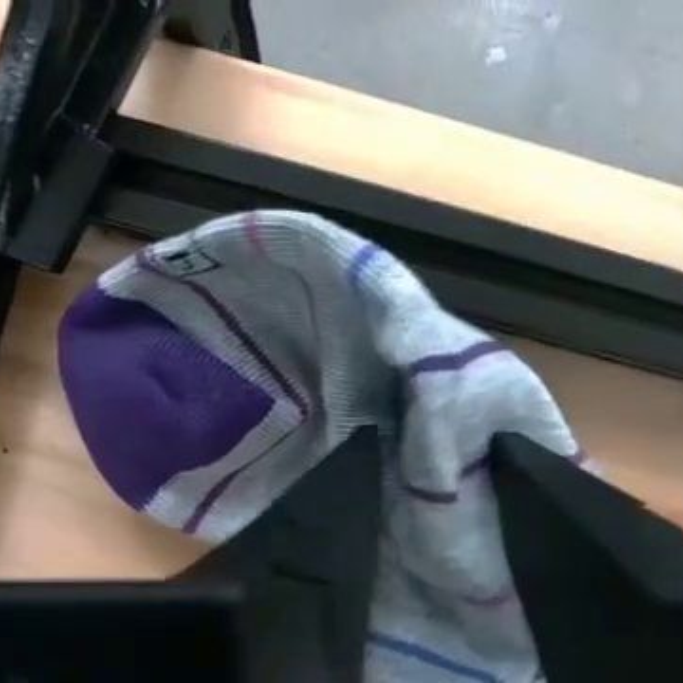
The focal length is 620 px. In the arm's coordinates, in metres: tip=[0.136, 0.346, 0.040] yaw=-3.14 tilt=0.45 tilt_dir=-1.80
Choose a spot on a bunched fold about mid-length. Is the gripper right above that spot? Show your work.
Bunched fold about mid-length: at (439, 511)
Spot straight below the gripper: (439, 454)
Error right in the picture ≈ -0.001 m
Error up in the picture ≈ -0.009 m
Picture right, in the arm's axes = (cos(yaw), sin(yaw)) = (cos(-3.14), sin(-3.14)) = (-1.000, -0.002)
Picture up, in the arm's axes = (-sin(yaw), cos(yaw)) = (0.002, -1.000)
Move = error right · picture right + error up · picture up = -0.001 · (-1.000, -0.002) + (-0.009) · (0.002, -1.000) = (0.001, 0.009) m
Target = tip + move = (0.136, 0.346) + (0.001, 0.009) = (0.137, 0.355) m
Length of the move = √(0.001² + 0.009²) = 0.009 m
Lined up (within 0.02 m)? 0.009 < 0.02, so yes
